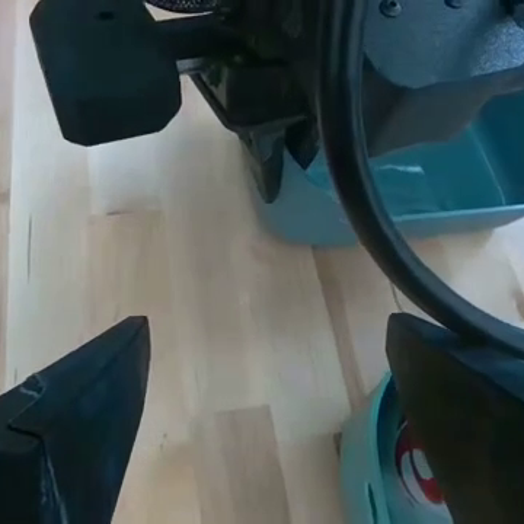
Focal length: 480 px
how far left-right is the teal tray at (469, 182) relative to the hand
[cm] right: 14.9 centimeters
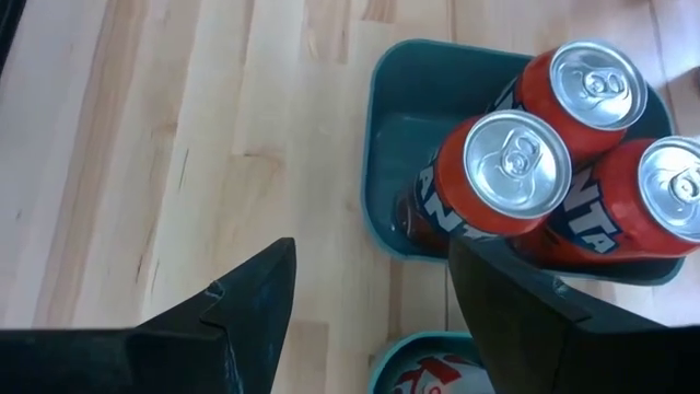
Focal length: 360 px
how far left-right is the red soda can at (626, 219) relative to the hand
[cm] right: 12.9 centimeters
